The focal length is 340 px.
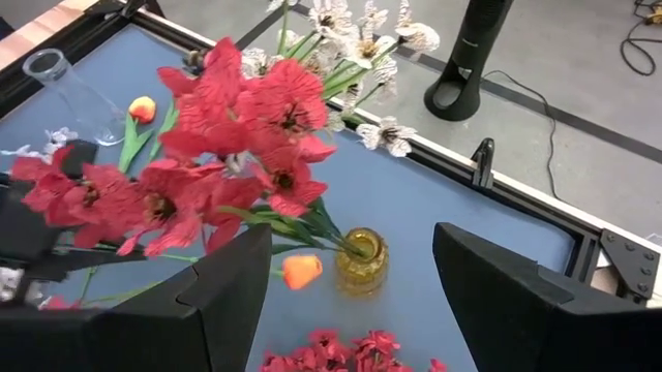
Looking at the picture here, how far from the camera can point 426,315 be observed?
38.2 centimetres

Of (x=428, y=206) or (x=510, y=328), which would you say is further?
(x=428, y=206)

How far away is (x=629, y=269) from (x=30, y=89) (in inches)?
36.36

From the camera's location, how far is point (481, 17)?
3.877 feet

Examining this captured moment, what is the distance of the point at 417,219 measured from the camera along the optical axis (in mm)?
440

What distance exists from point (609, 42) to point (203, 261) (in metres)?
2.441

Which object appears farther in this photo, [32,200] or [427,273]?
[427,273]

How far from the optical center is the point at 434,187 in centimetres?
46.1

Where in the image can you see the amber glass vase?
(361,259)

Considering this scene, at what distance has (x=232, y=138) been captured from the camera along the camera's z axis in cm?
13.6

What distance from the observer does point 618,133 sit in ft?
5.005

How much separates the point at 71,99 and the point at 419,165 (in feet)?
1.599

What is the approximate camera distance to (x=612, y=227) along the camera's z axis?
411mm

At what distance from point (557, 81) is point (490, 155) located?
5.391ft

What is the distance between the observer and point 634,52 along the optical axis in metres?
1.750

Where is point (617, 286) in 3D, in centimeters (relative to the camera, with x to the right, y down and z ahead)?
(33.1, 12.0, 38.1)

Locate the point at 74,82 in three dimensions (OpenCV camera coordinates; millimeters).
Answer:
(-336, -133, 439)

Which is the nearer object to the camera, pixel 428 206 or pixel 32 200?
pixel 32 200
